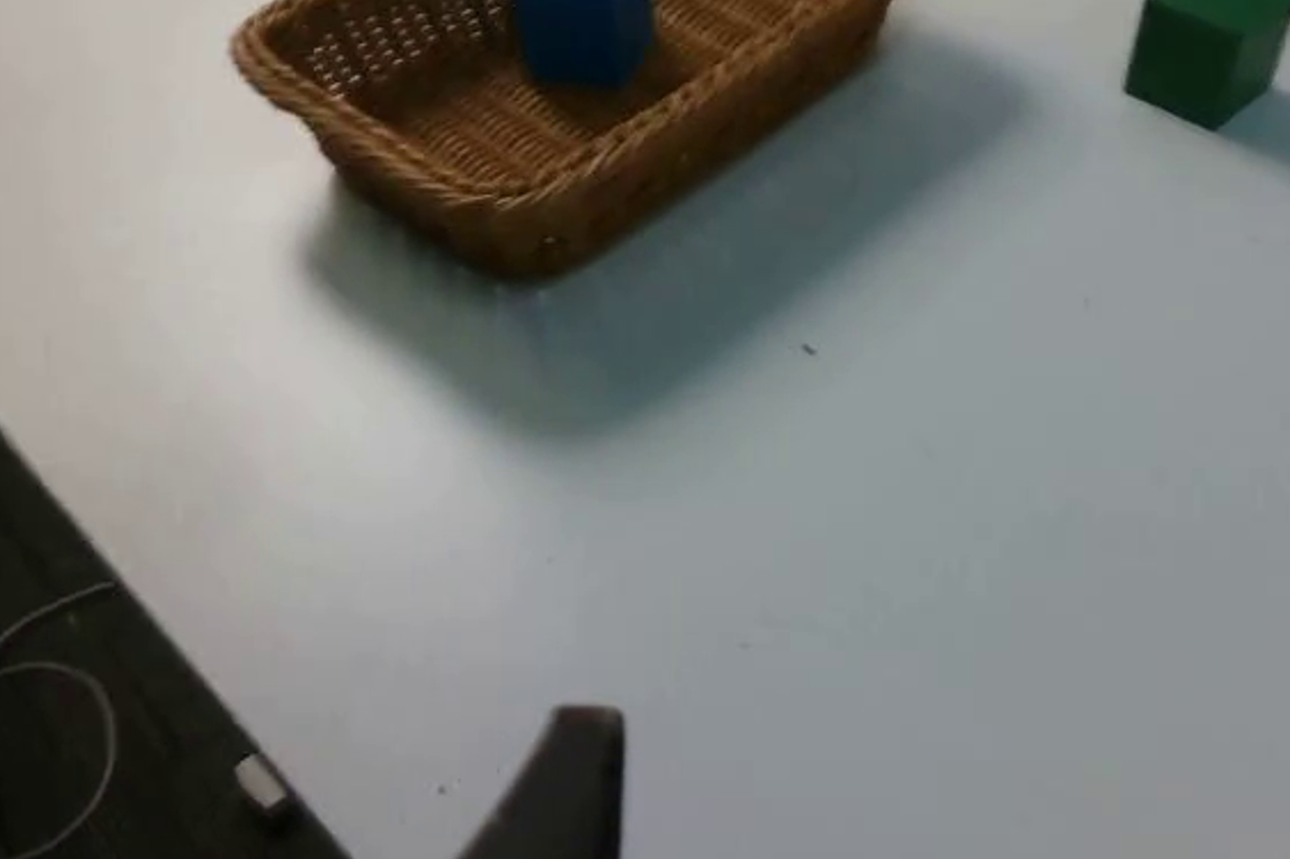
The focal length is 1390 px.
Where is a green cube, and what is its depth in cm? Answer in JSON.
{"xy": [1213, 26], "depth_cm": 61.1}
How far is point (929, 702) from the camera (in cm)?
44.5
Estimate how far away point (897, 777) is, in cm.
42.7
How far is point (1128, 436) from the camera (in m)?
0.517
